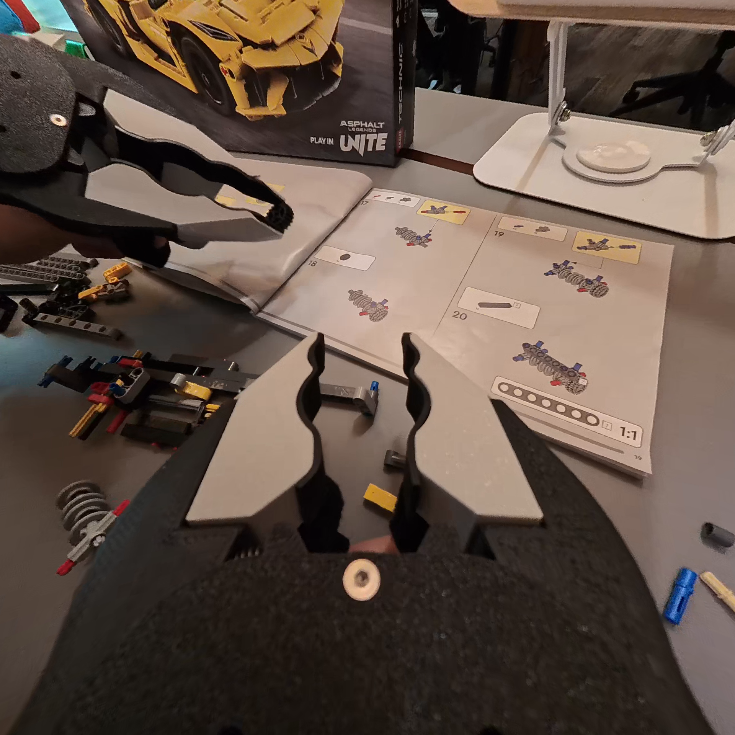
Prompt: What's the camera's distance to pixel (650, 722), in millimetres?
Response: About 37 mm from the camera.

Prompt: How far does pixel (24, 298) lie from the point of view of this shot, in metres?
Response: Pixel (24, 298) sits about 0.276 m away.

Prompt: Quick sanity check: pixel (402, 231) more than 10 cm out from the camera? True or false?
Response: true

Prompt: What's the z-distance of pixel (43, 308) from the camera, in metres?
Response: I'd estimate 0.269 m.

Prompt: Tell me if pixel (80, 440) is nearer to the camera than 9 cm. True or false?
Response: false

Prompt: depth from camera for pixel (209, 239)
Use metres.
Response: 0.192 m from the camera.

